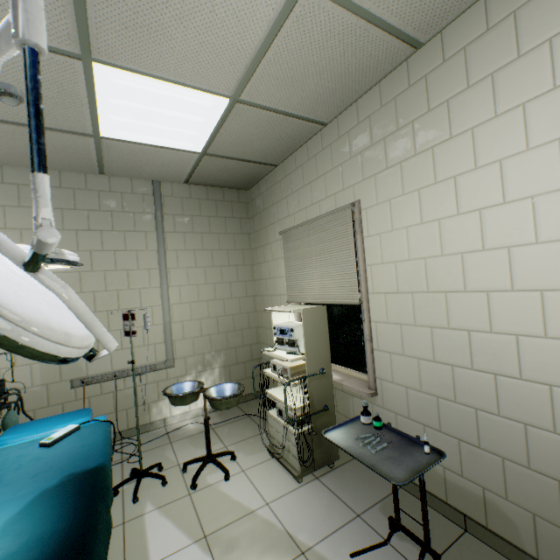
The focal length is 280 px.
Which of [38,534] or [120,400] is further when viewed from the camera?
[120,400]

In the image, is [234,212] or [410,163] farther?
[234,212]

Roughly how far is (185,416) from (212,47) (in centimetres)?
402

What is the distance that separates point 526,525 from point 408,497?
78cm

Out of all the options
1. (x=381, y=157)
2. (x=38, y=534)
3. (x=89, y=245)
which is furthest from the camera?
(x=89, y=245)

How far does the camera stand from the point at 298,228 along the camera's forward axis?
3297 mm

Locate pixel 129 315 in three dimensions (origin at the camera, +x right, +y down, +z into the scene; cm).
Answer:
(-140, 33, 261)

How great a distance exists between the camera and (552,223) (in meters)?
1.42

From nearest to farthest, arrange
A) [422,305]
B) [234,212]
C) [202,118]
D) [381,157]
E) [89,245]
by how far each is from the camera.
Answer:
[422,305] → [381,157] → [202,118] → [89,245] → [234,212]

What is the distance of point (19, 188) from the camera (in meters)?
3.12

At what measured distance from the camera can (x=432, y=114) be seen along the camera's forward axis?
1.91 m

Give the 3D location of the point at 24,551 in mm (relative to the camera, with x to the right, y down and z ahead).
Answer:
(-894, 952, 981)

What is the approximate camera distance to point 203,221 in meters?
4.12

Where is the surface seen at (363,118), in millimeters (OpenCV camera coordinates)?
(722, -1395, 2420)

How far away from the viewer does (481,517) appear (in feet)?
5.92

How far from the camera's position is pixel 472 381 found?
5.90 ft

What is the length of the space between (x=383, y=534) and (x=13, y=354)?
386cm

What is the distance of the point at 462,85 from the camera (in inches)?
68.4

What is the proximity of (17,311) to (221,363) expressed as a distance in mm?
3567

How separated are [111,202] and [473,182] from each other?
382 cm

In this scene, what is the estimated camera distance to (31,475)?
1420 millimetres

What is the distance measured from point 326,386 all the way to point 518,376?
1.42 meters

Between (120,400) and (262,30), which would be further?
(120,400)
